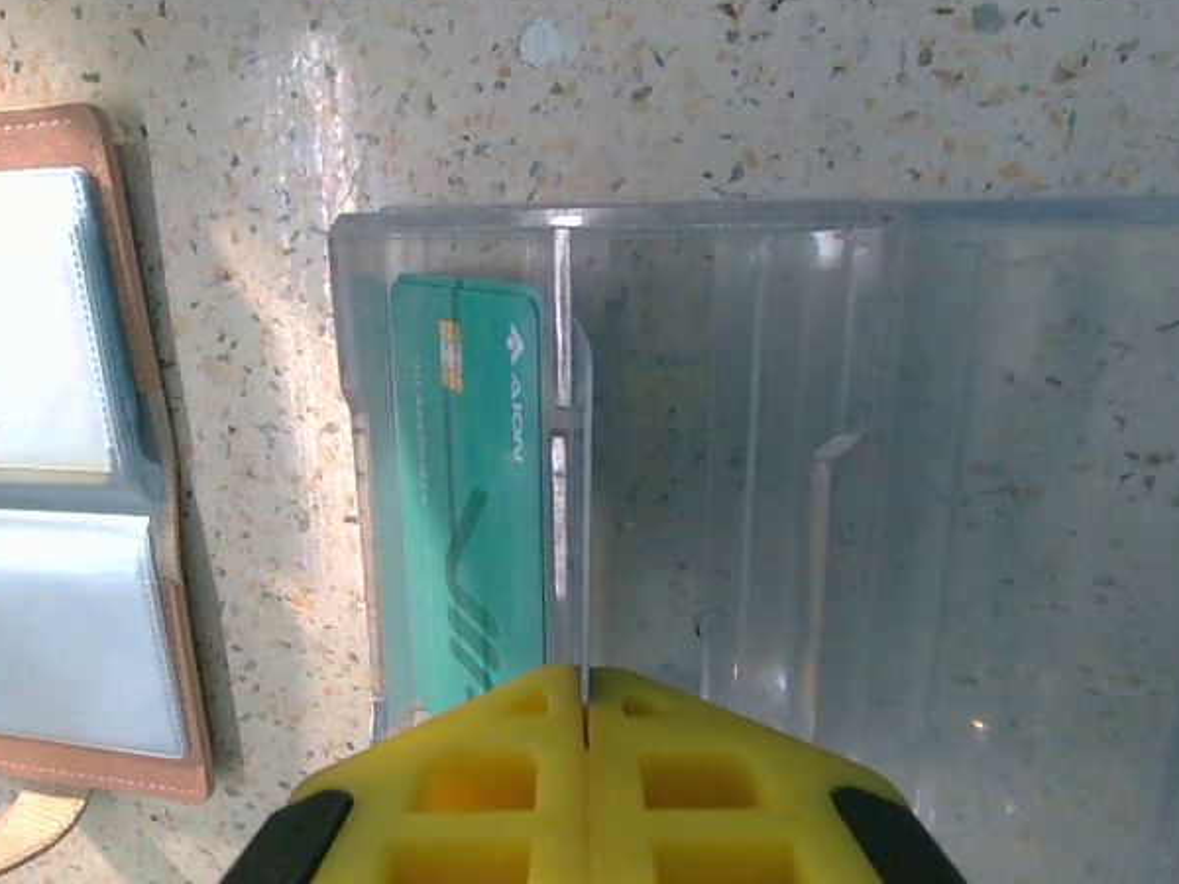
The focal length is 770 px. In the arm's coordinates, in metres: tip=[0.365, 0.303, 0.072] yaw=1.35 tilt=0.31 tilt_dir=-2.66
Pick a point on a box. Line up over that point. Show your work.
Box: pixel (881, 499)
Spot straight below the gripper: (646, 534)
Error right in the image: about 0.043 m
Error up in the image: about 0.010 m
Image right, in the arm's axes = (cos(yaw), sin(yaw)) = (cos(1.35), sin(1.35)) = (0.219, 0.976)
Image up, in the arm's axes = (-sin(yaw), cos(yaw)) = (-0.976, 0.219)
Move = error right * image right + error up * image up = 0.043 * (0.219, 0.976) + 0.010 * (-0.976, 0.219) = (0.000, 0.044) m
New position = tip + move = (0.365, 0.303) + (0.000, 0.044) = (0.365, 0.347) m
Length of the move = sqrt(0.000^2 + 0.044^2) = 0.044 m
Lined up already (within 0.02 m)? 0.044 >= 0.02, so no
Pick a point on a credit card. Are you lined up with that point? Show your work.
Credit card: pixel (466, 358)
Spot straight below the gripper: (646, 534)
Error right in the image: about -0.022 m
Error up in the image: about 0.038 m
Image right, in the arm's axes = (cos(yaw), sin(yaw)) = (cos(1.35), sin(1.35)) = (0.219, 0.976)
Image up, in the arm's axes = (-sin(yaw), cos(yaw)) = (-0.976, 0.219)
Move = error right * image right + error up * image up = -0.022 * (0.219, 0.976) + 0.038 * (-0.976, 0.219) = (-0.042, -0.013) m
New position = tip + move = (0.365, 0.303) + (-0.042, -0.013) = (0.323, 0.290) m
Length of the move = sqrt((-0.042)^2 + (-0.013)^2) = 0.044 m
Lined up (within 0.02 m)? 0.044 >= 0.02, so no
